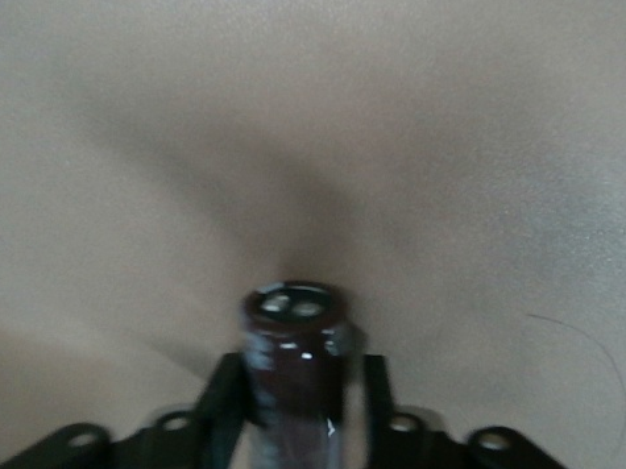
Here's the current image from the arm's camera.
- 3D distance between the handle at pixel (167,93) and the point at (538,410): Not visible
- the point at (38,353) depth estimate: 17 centimetres
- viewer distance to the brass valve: Not in view
